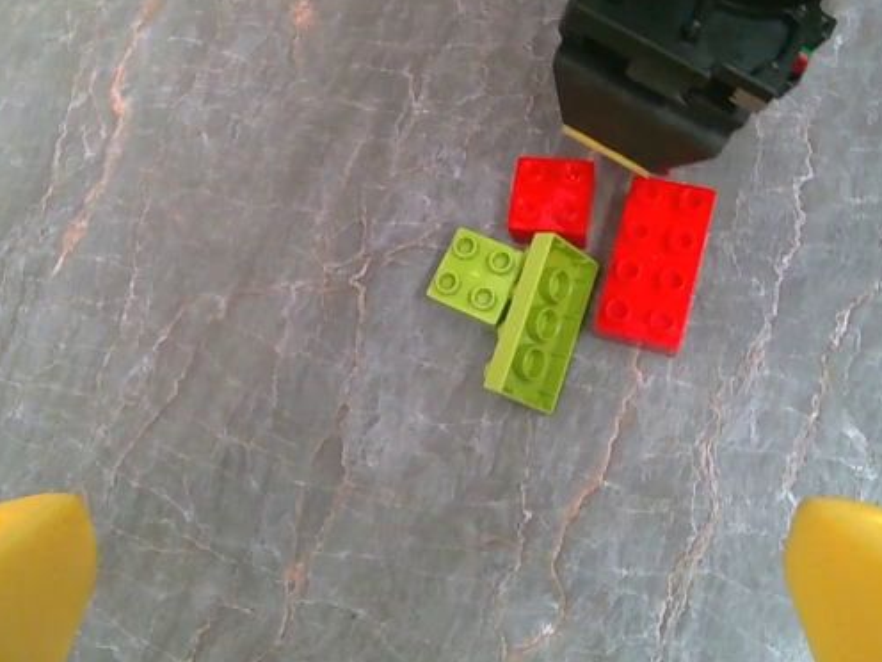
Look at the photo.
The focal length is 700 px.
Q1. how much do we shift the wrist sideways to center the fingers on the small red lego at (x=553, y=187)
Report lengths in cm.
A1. 4.6 centimetres right

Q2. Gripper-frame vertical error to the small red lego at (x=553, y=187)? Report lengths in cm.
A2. 2.2 centimetres down

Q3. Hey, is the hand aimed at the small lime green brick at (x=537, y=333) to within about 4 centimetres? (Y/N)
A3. N

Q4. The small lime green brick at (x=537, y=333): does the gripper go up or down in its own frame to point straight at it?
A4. down

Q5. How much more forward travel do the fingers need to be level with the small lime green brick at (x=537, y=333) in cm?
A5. 15.9 centimetres

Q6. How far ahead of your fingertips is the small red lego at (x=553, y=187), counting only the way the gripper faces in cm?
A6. 20.0 centimetres

